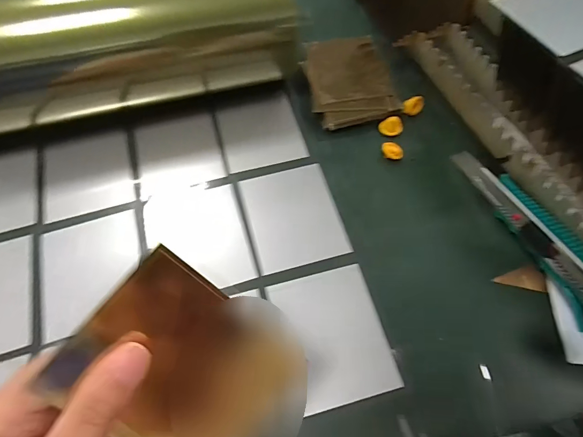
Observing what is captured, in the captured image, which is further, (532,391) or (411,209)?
(411,209)

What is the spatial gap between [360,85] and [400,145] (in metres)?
0.08

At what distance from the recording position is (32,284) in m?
0.31

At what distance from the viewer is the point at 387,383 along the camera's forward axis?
27.0 cm

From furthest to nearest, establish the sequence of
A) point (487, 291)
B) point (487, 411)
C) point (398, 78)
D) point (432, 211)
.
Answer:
point (398, 78), point (432, 211), point (487, 291), point (487, 411)

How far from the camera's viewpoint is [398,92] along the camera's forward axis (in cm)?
39.9

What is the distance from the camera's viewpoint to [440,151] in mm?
370

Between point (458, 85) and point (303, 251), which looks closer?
point (303, 251)

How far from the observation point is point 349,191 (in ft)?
1.15

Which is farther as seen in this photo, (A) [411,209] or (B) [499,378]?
(A) [411,209]

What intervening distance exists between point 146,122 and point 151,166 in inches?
2.25

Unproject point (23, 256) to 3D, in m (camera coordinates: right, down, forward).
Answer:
(-0.229, 0.033, 0.318)

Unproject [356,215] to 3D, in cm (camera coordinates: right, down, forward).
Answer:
(5.9, -0.3, 33.7)

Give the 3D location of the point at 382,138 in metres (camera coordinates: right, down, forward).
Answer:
(0.095, -0.082, 0.381)

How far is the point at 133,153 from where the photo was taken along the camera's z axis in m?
0.37

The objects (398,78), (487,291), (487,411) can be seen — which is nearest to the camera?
(487,411)

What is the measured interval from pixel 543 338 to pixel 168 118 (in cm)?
40.2

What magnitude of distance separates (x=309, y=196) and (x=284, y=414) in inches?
7.22

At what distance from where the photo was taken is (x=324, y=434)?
0.26 meters

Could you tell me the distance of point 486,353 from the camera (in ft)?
0.93

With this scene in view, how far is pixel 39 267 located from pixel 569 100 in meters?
0.45

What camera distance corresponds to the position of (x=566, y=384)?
27.0 cm

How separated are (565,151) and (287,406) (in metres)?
0.31
